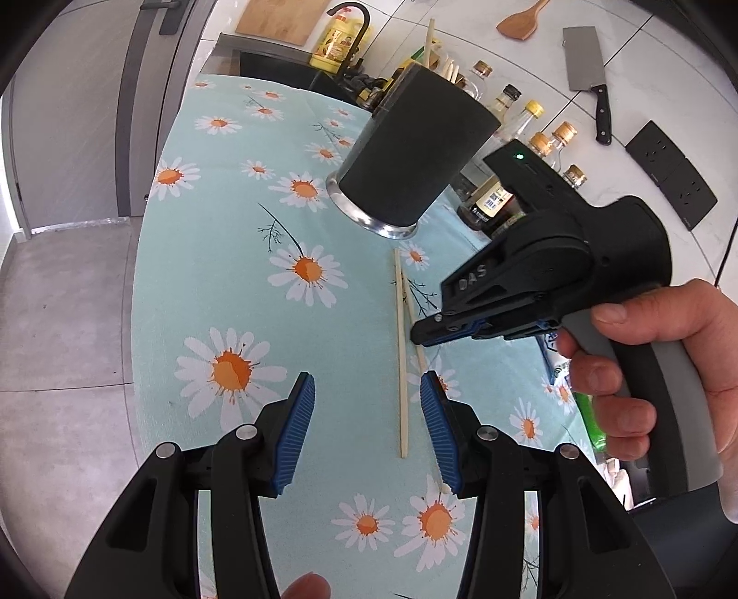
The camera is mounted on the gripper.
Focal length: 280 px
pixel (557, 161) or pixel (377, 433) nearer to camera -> Of pixel (377, 433) and pixel (557, 161), the one nearer the lens is pixel (377, 433).
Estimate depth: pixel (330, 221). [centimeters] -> The camera is separated from pixel (330, 221) by 25.7 centimetres.
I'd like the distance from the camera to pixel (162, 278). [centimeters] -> Pixel (162, 278) appears at a camera distance of 14.4 centimetres.
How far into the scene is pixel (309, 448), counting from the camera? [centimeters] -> The range from the camera to pixel (309, 448) is 14.2 centimetres.
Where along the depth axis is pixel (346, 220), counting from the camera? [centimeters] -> Pixel (346, 220) lies at roughly 27.1 centimetres from the camera.
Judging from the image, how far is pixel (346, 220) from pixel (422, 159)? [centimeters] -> The actual distance between pixel (346, 220) and pixel (422, 159) is close to 9.5 centimetres.
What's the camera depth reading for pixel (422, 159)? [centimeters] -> Judging by eye, pixel (422, 159) is 22.7 centimetres from the camera.
